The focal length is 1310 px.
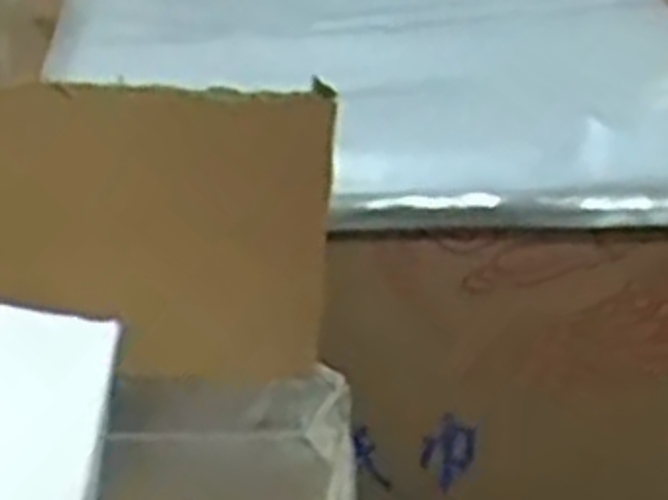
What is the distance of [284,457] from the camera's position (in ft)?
1.787

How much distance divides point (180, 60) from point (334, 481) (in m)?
0.263

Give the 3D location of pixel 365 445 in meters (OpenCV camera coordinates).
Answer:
(0.017, 0.106, 0.712)

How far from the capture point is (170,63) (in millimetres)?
681

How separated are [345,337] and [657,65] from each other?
0.207 meters

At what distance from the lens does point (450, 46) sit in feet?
2.272

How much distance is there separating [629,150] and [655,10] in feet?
0.374

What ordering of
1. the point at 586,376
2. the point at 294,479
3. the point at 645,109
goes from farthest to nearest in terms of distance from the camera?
the point at 586,376, the point at 645,109, the point at 294,479

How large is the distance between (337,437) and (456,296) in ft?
0.476

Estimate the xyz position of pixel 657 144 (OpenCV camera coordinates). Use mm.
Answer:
(150, -49, 610)

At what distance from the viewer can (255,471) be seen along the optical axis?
0.539 m

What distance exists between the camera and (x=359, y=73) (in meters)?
0.684

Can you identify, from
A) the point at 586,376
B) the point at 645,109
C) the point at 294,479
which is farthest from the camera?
the point at 586,376

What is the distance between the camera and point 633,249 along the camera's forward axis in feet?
2.067

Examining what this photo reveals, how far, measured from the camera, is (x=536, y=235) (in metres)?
0.629

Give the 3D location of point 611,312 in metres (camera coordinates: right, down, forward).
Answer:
(0.140, 0.031, 0.664)

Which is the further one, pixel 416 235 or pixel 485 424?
pixel 485 424

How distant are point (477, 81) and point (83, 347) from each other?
0.280m

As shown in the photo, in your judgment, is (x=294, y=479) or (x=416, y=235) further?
(x=416, y=235)

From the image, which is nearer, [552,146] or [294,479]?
[294,479]

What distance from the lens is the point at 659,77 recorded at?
0.635m

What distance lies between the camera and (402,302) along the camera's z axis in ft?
2.174

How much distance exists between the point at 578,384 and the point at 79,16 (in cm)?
33.7
